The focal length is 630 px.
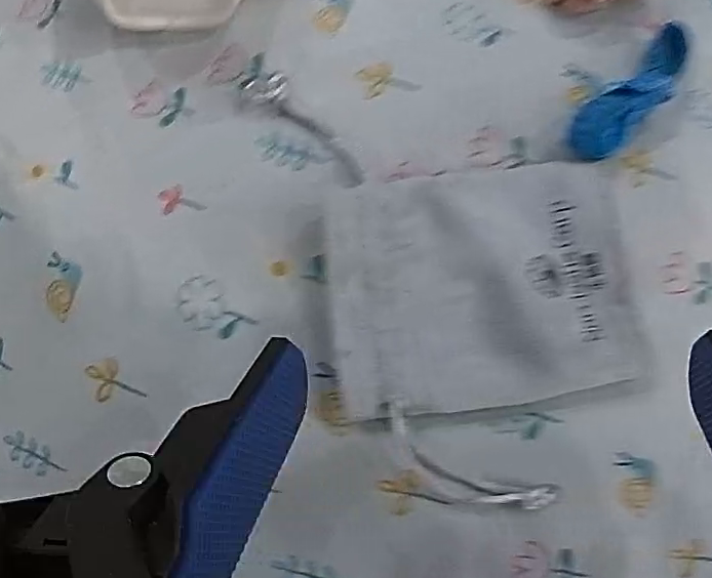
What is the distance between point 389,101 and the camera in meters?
0.21

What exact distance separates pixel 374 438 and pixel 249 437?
97 mm

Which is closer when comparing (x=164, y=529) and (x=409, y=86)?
(x=164, y=529)

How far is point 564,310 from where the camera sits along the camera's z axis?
191 mm

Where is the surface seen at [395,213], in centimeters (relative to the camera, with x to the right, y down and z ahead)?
(1.2, -2.4, 19.7)

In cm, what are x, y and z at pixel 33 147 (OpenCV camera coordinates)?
(-12.2, -4.6, 21.0)

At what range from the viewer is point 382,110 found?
210 mm

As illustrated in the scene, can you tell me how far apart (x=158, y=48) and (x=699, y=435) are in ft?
0.77

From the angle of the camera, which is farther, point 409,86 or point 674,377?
point 409,86

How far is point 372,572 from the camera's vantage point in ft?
0.60

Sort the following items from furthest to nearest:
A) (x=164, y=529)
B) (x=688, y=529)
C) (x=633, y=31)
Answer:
(x=633, y=31) > (x=688, y=529) > (x=164, y=529)

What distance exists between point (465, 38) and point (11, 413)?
21.1cm

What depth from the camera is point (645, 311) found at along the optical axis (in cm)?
19.4

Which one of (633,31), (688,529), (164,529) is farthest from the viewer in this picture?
(633,31)

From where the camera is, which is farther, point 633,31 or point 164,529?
point 633,31

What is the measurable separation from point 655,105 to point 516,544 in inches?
6.17

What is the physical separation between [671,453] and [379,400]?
97mm

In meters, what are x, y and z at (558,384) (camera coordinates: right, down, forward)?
(0.061, 0.031, 0.186)

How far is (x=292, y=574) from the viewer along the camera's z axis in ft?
0.60

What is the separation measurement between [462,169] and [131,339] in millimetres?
123

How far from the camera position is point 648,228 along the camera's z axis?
19.9 centimetres

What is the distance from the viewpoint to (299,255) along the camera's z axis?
0.659 feet

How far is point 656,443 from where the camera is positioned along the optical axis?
186mm
